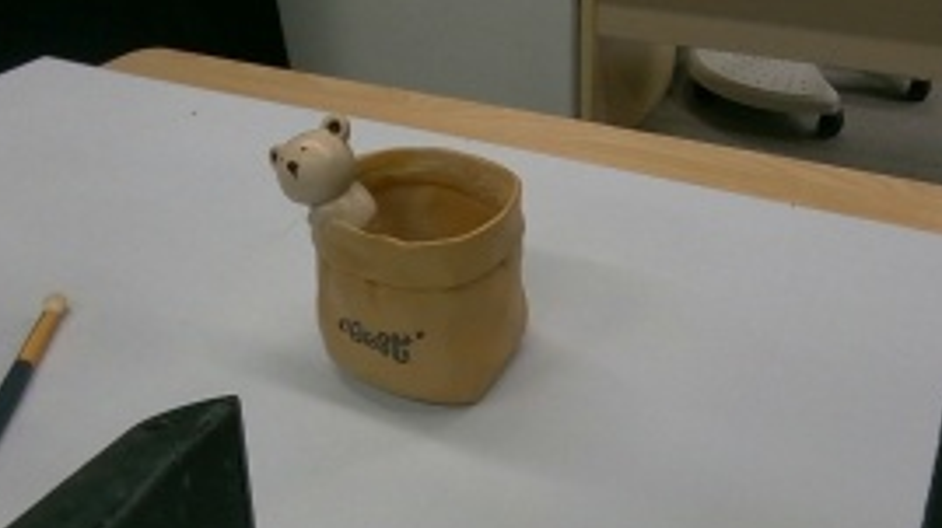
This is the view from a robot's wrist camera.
From the lens, the tan pouch is about 10.4 inches away.
Width-wise, the tan pouch comes in at 2.9 inches.
